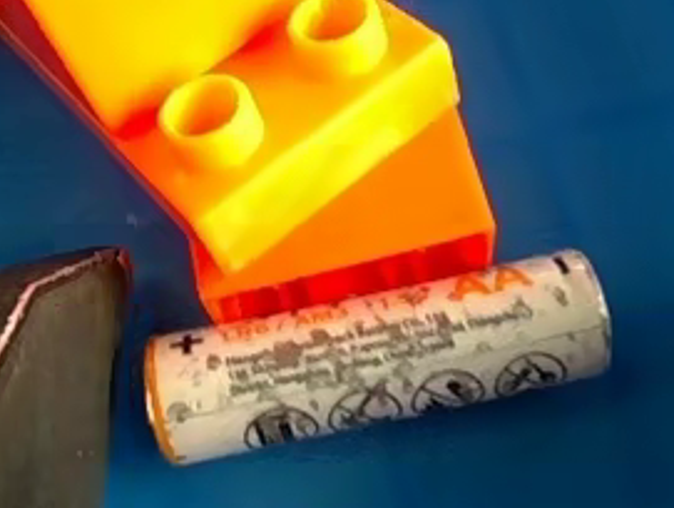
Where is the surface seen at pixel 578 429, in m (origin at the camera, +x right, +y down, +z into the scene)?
(0.026, 0.018, 0.103)

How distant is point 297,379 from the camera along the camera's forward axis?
0.317 ft

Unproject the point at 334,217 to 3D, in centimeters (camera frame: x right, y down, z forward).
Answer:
(0.0, -0.4, 10.0)

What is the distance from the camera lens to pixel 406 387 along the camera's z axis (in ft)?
0.321

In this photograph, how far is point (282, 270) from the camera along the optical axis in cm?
9.8

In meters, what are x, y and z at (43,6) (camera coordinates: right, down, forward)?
(-0.025, -0.021, 0.085)

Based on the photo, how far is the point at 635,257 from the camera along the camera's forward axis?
0.358 feet

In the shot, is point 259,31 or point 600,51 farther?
point 600,51

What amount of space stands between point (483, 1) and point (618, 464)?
6.0 cm

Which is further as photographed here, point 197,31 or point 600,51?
point 600,51

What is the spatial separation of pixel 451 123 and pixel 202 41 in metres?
0.027

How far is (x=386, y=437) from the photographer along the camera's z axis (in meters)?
0.105

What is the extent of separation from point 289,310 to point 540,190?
3.3 centimetres

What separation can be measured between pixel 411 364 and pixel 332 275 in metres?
0.012

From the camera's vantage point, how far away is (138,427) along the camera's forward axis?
107 mm

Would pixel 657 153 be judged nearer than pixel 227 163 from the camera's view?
No

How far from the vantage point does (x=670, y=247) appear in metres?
0.109

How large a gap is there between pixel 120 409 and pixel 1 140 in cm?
3.8

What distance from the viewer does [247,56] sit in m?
0.097

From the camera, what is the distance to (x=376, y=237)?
0.324ft

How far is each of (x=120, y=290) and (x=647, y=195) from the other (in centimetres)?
6.0
